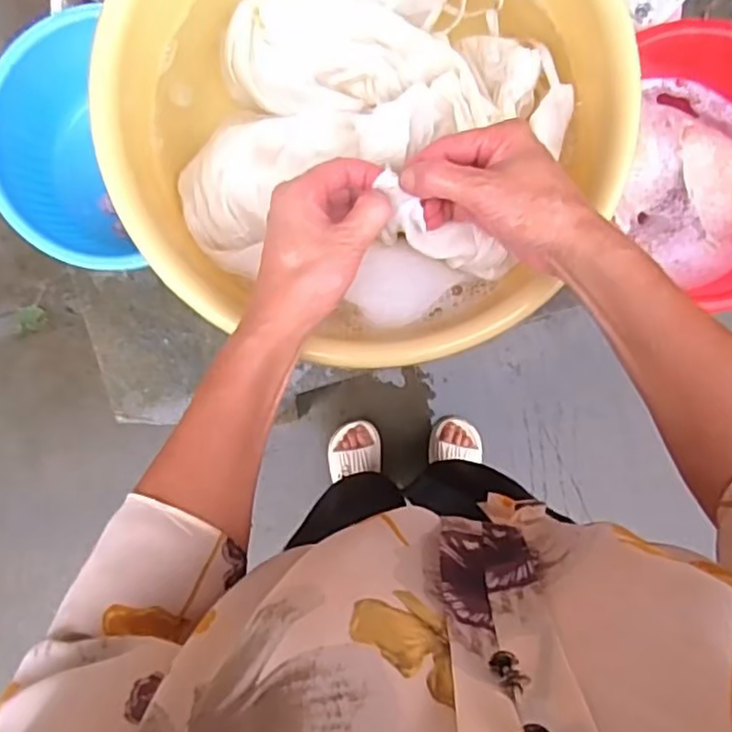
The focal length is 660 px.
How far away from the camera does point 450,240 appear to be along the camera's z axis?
19.11 inches

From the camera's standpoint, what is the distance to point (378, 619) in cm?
27.4

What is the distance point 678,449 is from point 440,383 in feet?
3.911

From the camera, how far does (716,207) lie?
33.95 inches

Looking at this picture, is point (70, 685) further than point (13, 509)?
No

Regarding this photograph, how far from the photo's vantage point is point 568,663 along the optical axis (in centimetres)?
26.4

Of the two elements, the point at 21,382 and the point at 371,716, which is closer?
the point at 371,716

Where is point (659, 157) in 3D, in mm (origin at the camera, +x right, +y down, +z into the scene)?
(379, -270, 858)

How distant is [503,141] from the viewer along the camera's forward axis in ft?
1.388

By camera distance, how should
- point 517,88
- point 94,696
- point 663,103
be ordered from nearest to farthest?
point 94,696
point 517,88
point 663,103

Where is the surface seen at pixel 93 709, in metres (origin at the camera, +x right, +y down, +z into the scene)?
(-0.113, 0.142, 0.275)

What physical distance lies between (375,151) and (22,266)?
1.255 meters

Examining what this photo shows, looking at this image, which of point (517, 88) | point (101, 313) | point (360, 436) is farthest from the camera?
point (360, 436)

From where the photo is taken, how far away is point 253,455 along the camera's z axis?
0.408 meters

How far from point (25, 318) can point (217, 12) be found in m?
1.131

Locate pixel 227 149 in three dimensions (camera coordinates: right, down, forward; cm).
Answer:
(-10.9, -17.0, 51.5)

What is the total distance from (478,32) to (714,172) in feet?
1.576

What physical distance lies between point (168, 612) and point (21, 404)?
127.8cm

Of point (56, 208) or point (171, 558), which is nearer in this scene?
point (171, 558)

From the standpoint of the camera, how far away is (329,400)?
1.469 m

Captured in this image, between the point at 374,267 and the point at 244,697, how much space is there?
333mm

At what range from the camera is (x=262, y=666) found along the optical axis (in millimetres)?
251

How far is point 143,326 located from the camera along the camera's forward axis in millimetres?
1048
